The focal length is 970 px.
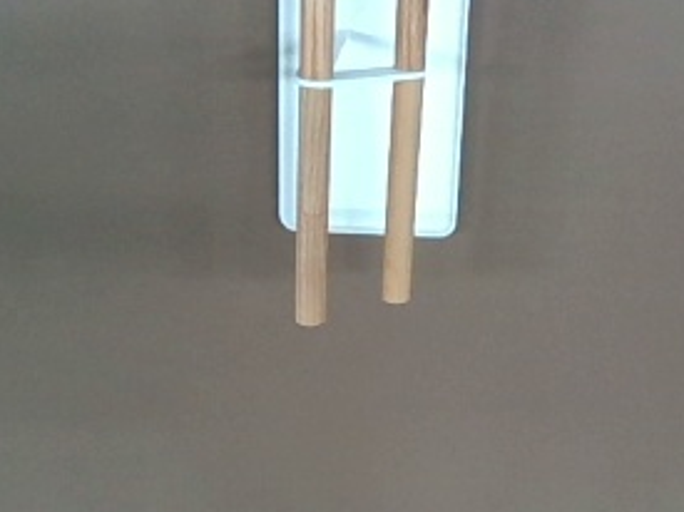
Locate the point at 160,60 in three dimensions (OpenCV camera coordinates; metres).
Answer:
(-0.101, -0.111, 0.561)

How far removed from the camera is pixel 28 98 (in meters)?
0.58

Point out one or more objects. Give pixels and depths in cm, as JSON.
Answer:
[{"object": "rack", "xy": [369, 45], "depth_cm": 54.1}]

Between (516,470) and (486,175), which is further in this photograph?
(516,470)

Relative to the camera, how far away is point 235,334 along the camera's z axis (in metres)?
0.62

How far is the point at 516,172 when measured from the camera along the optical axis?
1.867 feet

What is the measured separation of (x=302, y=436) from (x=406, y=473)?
2.92 inches

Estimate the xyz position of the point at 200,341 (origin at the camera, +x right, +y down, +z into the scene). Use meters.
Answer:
(-0.086, 0.053, 0.626)

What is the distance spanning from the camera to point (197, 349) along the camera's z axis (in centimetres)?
62.8

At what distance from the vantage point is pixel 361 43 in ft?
1.77

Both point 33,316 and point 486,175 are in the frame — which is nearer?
point 486,175

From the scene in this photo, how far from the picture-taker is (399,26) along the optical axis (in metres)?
0.44

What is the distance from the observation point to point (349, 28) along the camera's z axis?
539 mm

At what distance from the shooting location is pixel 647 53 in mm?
536

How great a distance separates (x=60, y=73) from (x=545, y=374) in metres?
0.34

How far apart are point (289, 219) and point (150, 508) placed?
0.751 ft

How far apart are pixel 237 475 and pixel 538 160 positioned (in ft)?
0.95

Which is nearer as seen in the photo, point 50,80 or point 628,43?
point 628,43
